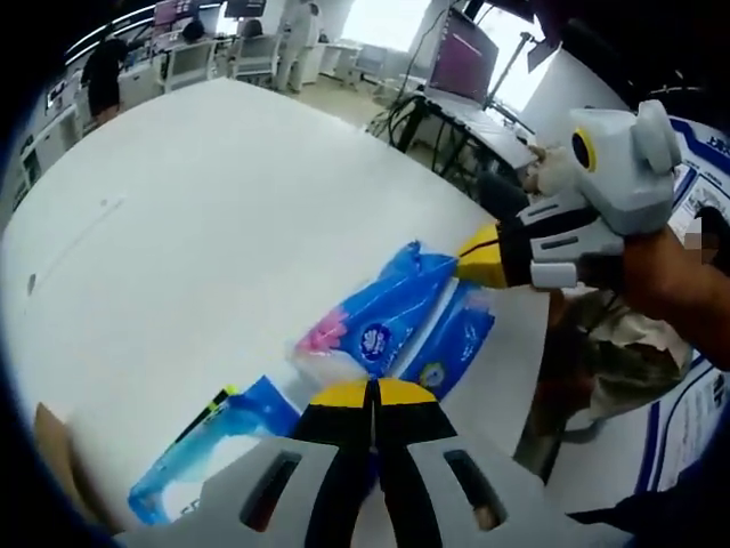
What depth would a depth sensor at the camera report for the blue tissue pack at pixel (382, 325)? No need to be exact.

5in.

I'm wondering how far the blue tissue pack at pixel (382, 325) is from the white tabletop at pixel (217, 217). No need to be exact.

9in.

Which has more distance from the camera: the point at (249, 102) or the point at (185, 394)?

The point at (249, 102).

